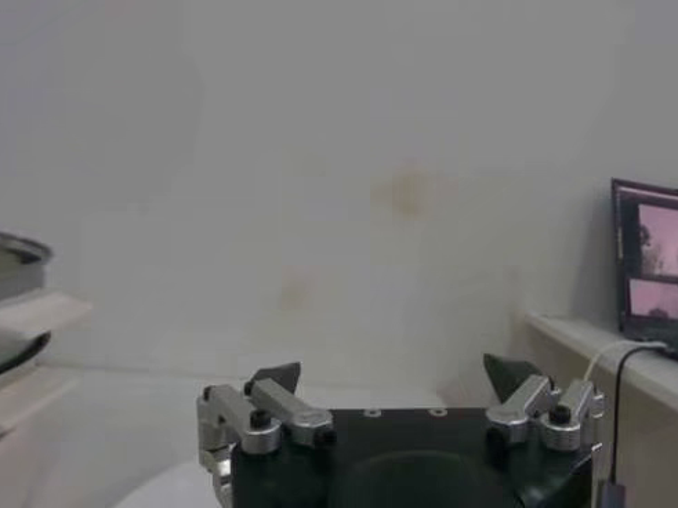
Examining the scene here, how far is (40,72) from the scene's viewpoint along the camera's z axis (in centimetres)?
65.8

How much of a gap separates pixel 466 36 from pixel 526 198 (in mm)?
273

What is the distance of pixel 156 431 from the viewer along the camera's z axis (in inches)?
21.21

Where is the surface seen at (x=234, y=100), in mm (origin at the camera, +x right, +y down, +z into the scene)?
(-149, -221, 670)

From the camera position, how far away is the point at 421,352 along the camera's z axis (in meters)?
0.739

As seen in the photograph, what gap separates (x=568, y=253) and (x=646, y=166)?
0.697 ft

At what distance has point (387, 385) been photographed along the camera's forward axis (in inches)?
28.95

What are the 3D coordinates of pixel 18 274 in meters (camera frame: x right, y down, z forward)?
(-0.236, 0.015, 0.352)

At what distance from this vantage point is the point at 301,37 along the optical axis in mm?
669

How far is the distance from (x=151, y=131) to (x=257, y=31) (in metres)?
0.210

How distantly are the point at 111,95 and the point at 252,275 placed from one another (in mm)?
321

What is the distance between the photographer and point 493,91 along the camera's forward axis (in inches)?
27.93

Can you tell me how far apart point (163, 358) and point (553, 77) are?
0.754m

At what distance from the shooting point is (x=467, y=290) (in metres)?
0.738

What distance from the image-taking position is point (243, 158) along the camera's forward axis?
68.0 cm

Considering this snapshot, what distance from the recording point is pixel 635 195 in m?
0.735

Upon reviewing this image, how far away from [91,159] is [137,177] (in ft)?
0.214

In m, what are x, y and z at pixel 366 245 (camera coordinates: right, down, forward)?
(0.044, -0.014, 0.711)
